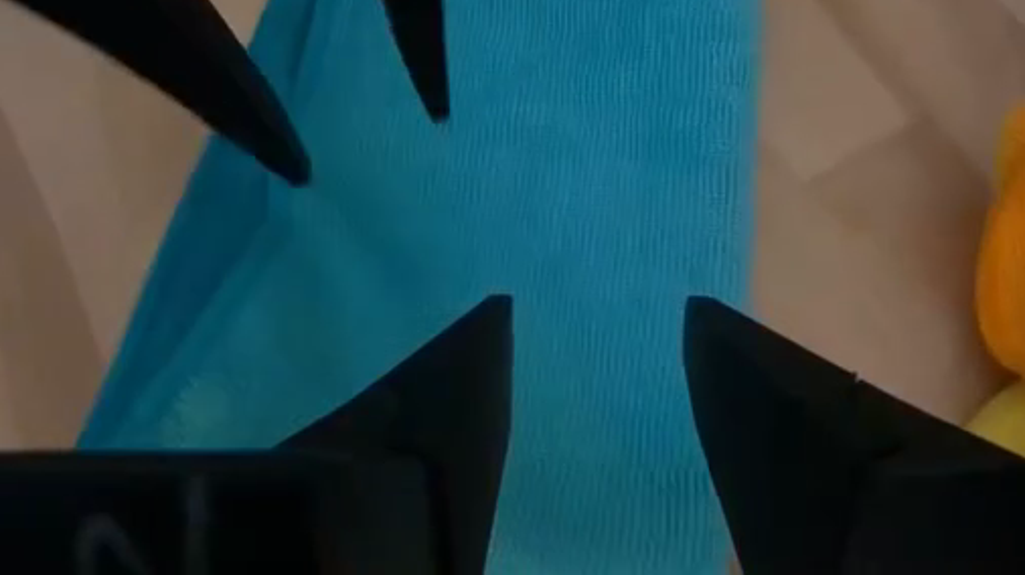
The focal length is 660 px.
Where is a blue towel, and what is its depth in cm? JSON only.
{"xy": [562, 201], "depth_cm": 19.3}
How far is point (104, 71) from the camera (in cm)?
22.1
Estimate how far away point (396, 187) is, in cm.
19.5
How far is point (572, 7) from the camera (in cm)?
21.6
